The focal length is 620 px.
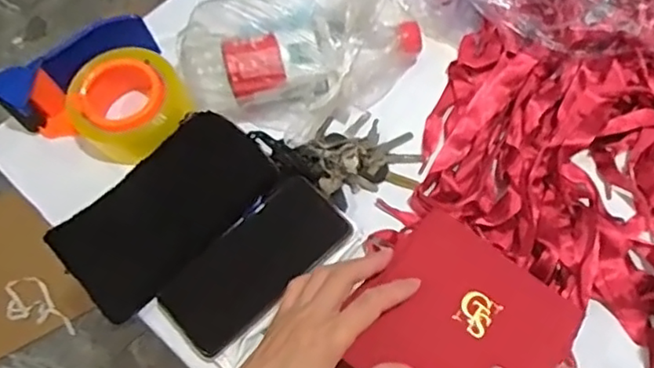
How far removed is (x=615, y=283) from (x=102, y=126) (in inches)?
19.19

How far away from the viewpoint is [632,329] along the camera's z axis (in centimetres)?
49.4

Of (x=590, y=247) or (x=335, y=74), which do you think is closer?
(x=590, y=247)

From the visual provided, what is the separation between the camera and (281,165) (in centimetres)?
58.4

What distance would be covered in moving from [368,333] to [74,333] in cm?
114.9

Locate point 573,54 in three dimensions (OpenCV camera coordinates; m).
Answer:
(0.240, -0.125, 0.585)

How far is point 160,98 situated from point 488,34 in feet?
1.07

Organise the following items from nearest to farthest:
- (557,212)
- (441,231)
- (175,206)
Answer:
1. (441,231)
2. (557,212)
3. (175,206)

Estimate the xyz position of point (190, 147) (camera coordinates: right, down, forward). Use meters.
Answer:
(-0.123, -0.031, 0.606)

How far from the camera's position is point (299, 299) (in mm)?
433

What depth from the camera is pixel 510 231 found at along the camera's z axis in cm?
54.6

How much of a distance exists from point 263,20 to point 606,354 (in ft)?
1.43

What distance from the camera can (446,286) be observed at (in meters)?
0.45

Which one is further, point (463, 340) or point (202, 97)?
point (202, 97)

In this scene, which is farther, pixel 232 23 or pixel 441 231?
pixel 232 23

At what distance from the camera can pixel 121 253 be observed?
0.58 metres

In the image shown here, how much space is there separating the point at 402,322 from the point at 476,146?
8.74 inches

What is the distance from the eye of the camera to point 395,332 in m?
0.43

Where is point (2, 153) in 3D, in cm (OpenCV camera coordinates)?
(-31.7, -2.7, 67.7)

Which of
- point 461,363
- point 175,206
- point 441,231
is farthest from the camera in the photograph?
point 175,206

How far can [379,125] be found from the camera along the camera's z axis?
2.039 feet

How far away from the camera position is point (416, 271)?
450 mm

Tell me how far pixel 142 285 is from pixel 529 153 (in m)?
0.37
